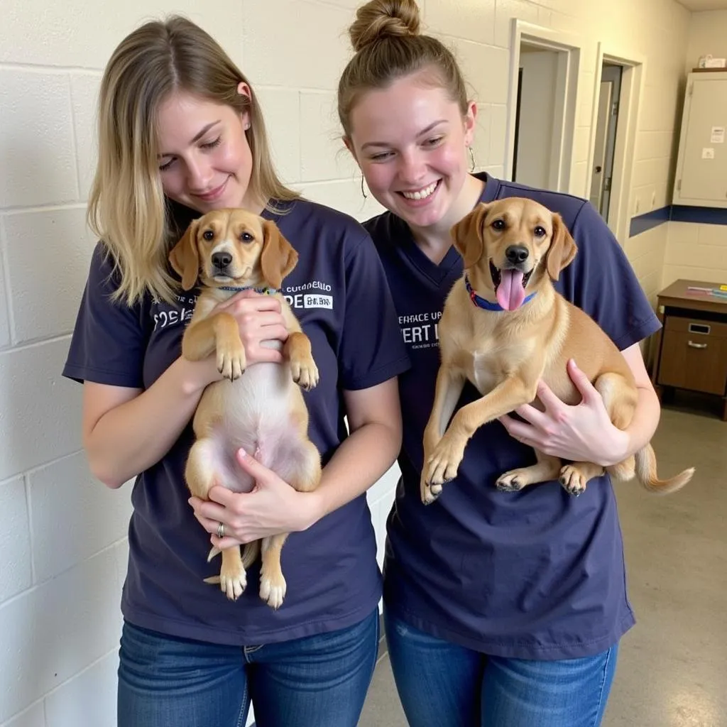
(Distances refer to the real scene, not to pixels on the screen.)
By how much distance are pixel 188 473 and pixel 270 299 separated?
0.32m

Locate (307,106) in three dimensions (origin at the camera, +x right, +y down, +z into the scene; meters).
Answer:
(-0.18, -0.82, 2.28)

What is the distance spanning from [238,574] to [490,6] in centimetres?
288

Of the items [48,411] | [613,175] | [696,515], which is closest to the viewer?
[48,411]

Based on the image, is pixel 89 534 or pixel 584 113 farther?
pixel 584 113

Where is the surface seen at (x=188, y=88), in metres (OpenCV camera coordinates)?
(-0.29, -0.45, 1.17)

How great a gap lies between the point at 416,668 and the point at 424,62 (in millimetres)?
1133

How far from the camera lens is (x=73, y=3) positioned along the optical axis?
4.97 ft

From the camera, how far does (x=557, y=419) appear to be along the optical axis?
4.12 feet

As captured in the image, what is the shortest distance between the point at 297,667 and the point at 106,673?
91 cm

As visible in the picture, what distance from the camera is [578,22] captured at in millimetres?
4074

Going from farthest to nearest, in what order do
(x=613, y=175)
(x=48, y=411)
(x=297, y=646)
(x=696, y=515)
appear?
(x=613, y=175) > (x=696, y=515) > (x=48, y=411) > (x=297, y=646)

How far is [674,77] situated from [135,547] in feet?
20.6

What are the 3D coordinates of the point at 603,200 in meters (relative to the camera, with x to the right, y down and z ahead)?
(1.81, -1.23, 5.39)

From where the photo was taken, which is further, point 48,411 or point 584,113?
point 584,113

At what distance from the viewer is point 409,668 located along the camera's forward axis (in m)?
1.39

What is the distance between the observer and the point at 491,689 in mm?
1300

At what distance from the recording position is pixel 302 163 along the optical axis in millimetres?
2299

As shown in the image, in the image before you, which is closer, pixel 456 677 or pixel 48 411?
pixel 456 677

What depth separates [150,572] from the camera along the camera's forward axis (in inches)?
49.3

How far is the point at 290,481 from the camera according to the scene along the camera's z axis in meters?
1.24

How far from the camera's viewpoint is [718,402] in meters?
5.55

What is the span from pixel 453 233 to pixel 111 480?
755mm
